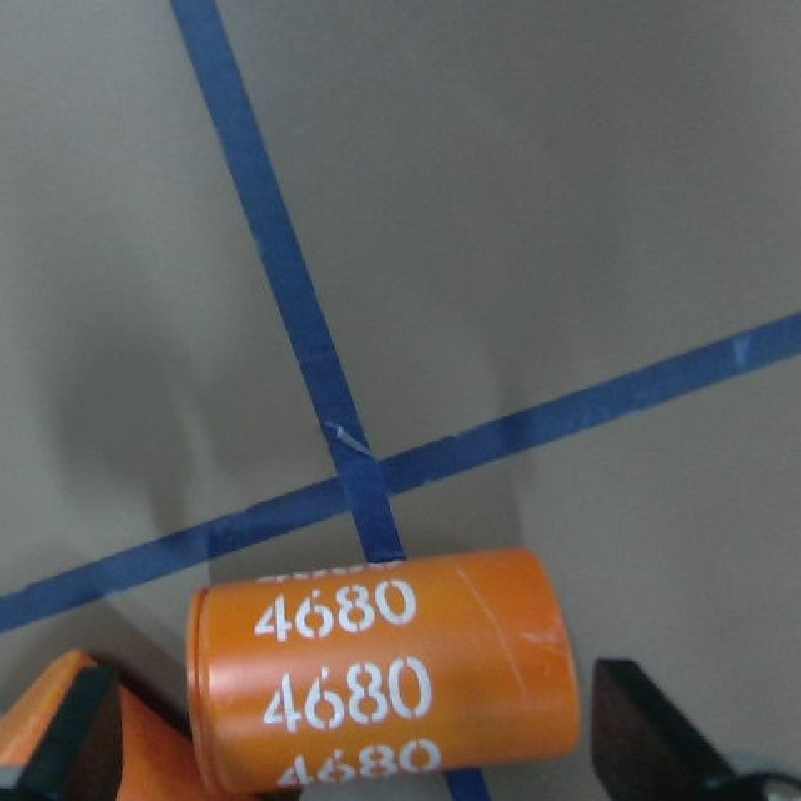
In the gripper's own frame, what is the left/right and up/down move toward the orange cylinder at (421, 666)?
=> 1.5 centimeters right and 0.3 centimeters up.
